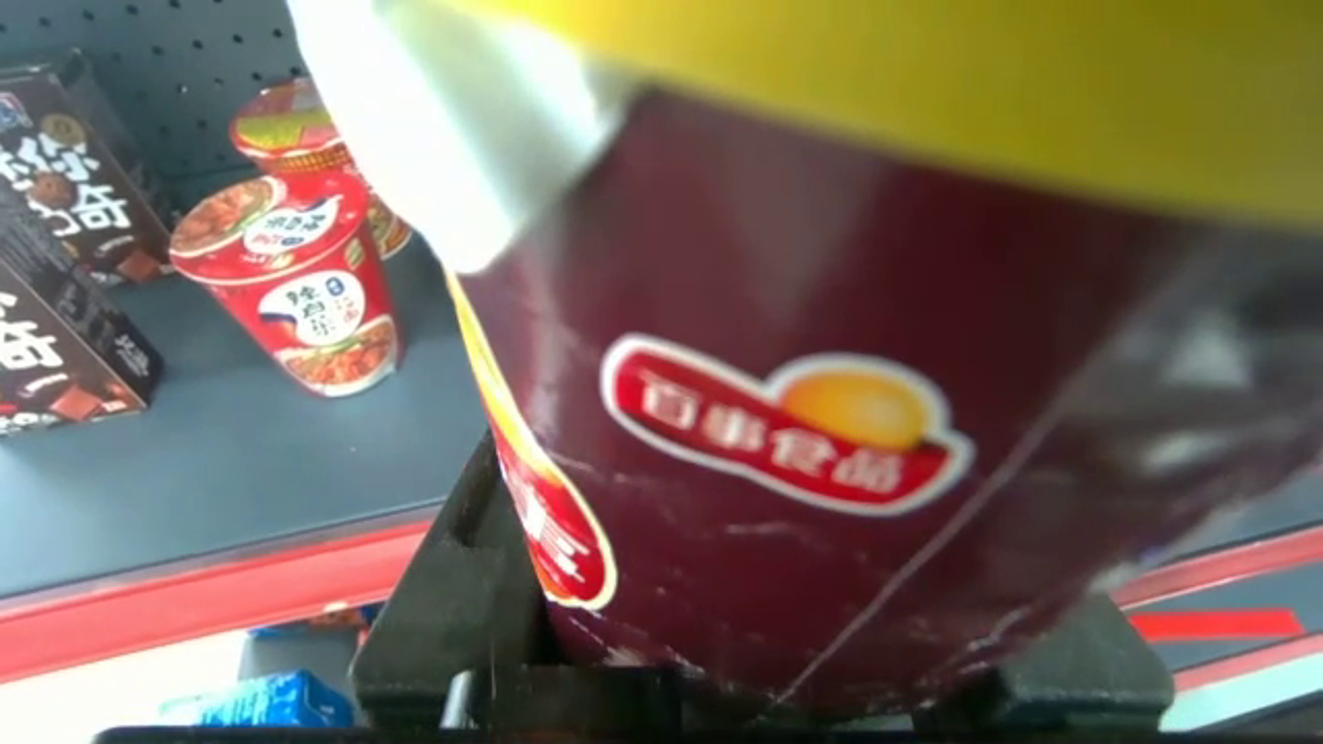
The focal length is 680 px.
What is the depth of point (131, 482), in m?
0.37
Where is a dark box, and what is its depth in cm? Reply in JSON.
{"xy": [71, 162], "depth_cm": 40.6}
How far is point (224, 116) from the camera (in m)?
0.45
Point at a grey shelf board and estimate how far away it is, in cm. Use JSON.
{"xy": [255, 463], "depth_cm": 37.1}
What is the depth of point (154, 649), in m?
0.34
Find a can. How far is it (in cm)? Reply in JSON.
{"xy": [273, 244], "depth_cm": 33.0}
